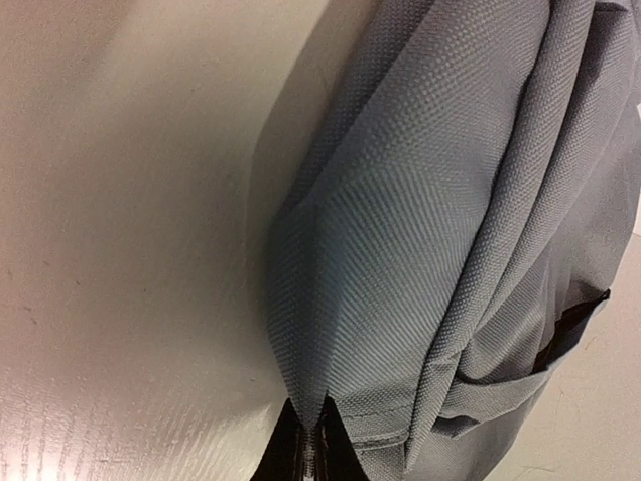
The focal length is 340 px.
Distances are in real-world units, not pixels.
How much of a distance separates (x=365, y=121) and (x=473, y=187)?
0.038m

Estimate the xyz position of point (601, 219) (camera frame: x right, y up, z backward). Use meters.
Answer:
(0.179, 0.012, -0.169)

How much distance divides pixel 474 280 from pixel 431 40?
7.2 centimetres

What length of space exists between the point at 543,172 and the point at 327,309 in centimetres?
8.5

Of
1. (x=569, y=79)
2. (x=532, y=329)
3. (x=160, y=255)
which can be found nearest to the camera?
(x=160, y=255)

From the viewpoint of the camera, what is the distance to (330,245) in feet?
0.263

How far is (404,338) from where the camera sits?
9.8cm

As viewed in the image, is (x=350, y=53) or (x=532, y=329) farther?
(x=532, y=329)

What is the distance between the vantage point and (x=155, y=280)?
0.200 ft

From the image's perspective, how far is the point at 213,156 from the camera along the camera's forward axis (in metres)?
0.060

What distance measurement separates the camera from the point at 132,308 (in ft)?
0.195

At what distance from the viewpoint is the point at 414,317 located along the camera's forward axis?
0.317ft

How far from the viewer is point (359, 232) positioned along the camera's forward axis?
8.0cm

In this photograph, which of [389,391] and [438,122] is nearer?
[438,122]

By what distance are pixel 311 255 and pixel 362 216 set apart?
1.5 centimetres

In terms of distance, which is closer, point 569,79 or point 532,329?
point 569,79

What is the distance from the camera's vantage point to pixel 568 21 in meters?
0.073

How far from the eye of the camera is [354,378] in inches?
3.71

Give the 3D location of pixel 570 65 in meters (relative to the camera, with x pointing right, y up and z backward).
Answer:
(0.081, 0.056, -0.080)

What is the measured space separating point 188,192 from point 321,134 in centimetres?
3.3

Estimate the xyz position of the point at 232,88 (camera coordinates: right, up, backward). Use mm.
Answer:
(-16, 28, -57)

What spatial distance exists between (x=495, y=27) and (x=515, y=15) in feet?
0.033

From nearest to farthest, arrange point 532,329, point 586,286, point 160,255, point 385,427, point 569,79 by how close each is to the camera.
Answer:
point 160,255 < point 569,79 < point 385,427 < point 532,329 < point 586,286
